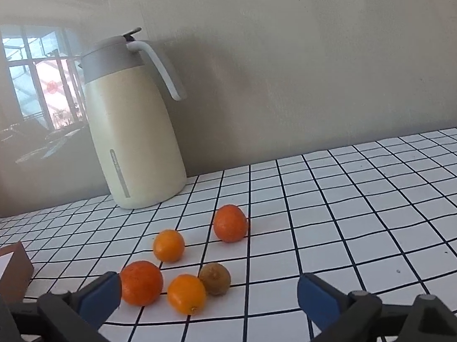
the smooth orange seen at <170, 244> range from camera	307 mm.
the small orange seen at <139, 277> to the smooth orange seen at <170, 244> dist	62 mm.
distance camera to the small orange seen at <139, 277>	253 mm.
